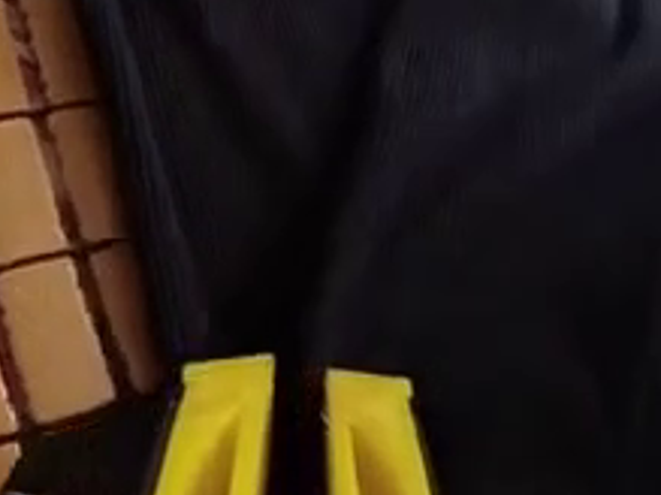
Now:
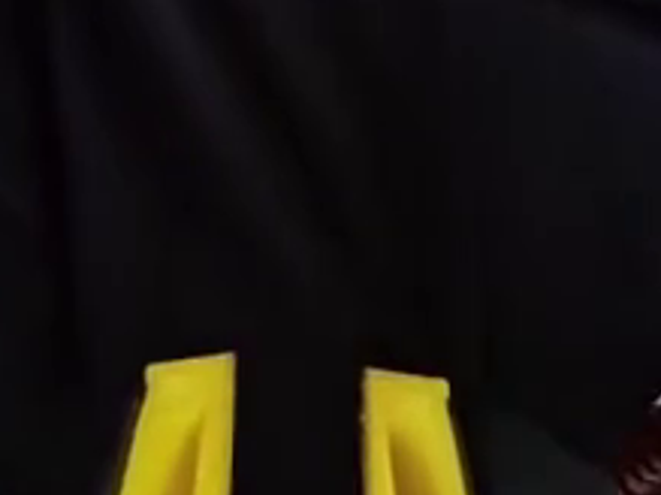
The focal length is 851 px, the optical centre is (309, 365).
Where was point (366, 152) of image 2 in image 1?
[627, 302]
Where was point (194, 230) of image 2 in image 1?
[471, 305]
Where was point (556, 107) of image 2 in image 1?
out of view
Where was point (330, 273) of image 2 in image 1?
[570, 394]
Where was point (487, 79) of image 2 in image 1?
out of view
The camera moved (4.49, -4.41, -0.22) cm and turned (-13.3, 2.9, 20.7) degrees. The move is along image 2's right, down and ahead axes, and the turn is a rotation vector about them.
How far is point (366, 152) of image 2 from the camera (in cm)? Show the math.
In image 1: (627, 302)
Lens distortion: too large to triangulate
Depth by eye ≈ 23.9 cm
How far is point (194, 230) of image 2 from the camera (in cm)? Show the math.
In image 1: (471, 305)
Lens distortion: small
With the camera's turn undone = (471, 305) rotated by (13.3, -2.9, -20.7) degrees = (365, 56)
Parallax in y = 56 - 230 = -174 px
Pixels from centre = 56 - 365 = -309 px
Depth = (focal length * move down - pixels from centre * move ahead) / parallax = (851 * (-4.41) - (-309) * (-0.22)) / (-174) = (-3752.91 - 67.98) / (-174) = -3820.89 / (-174) = 22.0 cm
